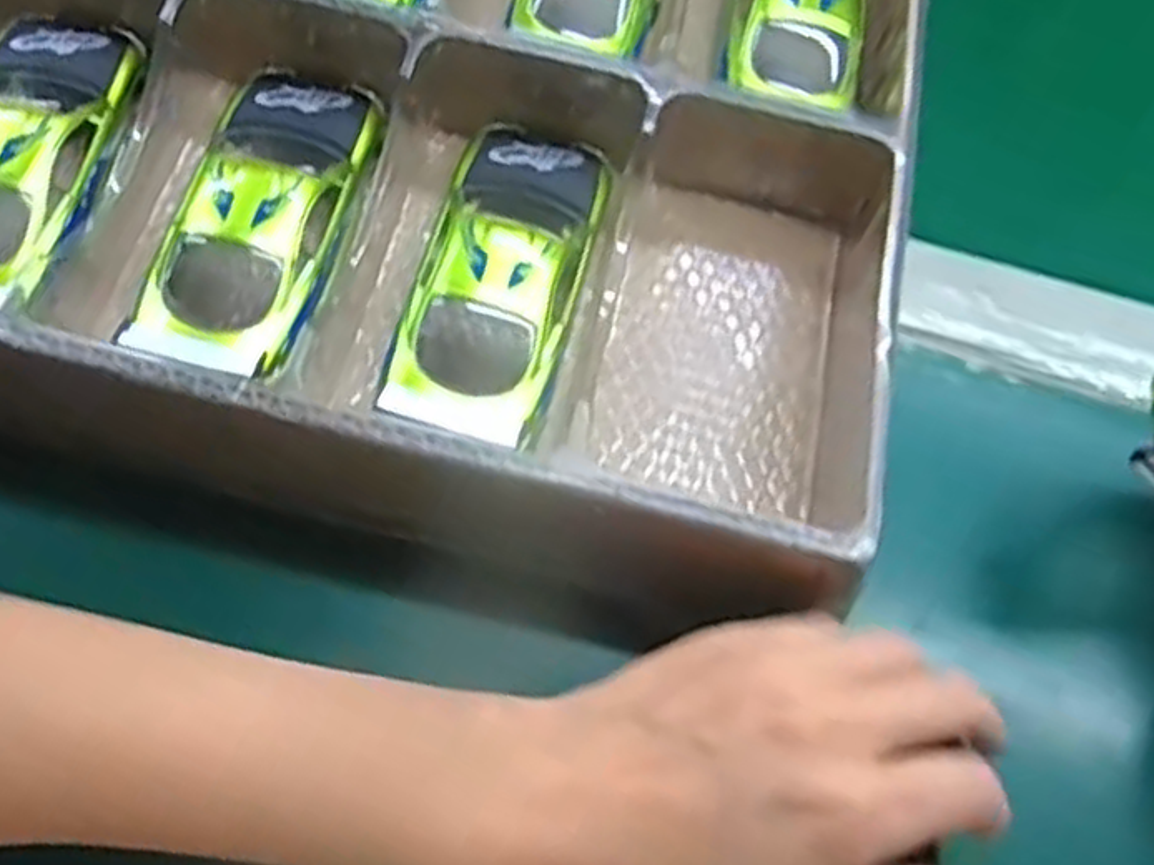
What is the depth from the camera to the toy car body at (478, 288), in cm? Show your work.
Edge pixels: (546, 141), (448, 432)
Physical size parallel to the image plane ≈ 9.7 cm
Apparent size = sqrt((546 - 448)^2 + (432 - 141)^2) = 307 px
Focal length ≈ 1100 px
Depth = focal length * physical size / apparent size = 1100 * 9.7 / 307 = 34.8 cm
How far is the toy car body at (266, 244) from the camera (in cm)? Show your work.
Edge pixels: (329, 85), (196, 366)
Physical size parallel to the image plane ≈ 10.0 cm
Apparent size = sqrt((329 - 196)^2 + (366 - 85)^2) = 311 px
Depth = focal length * physical size / apparent size = 1100 * 10.0 / 311 = 35.4 cm
